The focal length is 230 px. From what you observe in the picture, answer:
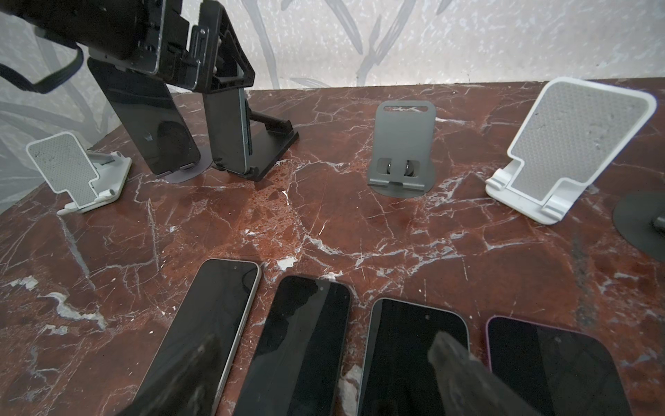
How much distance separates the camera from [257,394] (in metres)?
0.176

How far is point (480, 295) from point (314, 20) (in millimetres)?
496

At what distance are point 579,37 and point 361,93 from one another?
326 mm

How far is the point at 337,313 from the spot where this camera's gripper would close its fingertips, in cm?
11.2

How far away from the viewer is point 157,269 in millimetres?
272

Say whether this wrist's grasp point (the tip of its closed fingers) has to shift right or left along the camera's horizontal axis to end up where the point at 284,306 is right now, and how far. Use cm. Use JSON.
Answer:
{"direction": "left", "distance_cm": 3.5}

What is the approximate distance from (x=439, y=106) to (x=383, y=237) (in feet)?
0.832

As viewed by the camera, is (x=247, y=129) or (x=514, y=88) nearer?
(x=247, y=129)

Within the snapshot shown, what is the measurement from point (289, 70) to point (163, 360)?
1.734 ft

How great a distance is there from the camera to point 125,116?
1.007 ft

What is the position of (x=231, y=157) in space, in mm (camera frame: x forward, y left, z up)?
(320, 125, 67)

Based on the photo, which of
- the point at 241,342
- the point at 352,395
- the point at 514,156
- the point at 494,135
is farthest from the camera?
the point at 494,135

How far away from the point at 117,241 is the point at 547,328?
46.0cm

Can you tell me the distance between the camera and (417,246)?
0.233 meters

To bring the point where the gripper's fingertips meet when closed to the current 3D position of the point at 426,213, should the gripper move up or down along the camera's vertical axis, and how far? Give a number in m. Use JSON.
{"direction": "up", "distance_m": 0.047}

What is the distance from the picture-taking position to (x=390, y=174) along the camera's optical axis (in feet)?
0.836

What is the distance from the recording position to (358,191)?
292 millimetres

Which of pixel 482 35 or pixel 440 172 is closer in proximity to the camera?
pixel 440 172

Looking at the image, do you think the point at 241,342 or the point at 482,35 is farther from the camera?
the point at 482,35

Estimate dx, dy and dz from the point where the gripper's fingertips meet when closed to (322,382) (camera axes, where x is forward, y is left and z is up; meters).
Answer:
(0.078, -0.001, -0.069)

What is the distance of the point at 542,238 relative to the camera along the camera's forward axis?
216 millimetres

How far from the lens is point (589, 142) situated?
0.187 meters

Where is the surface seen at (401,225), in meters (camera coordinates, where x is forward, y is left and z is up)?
(0.251, -0.083, -0.015)

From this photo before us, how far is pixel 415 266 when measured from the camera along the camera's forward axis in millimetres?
221

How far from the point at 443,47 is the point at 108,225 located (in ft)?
1.959

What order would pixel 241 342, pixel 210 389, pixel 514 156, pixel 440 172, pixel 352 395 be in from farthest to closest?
pixel 440 172, pixel 514 156, pixel 241 342, pixel 352 395, pixel 210 389

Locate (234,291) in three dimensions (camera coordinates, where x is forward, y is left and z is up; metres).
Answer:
(0.227, 0.086, -0.074)
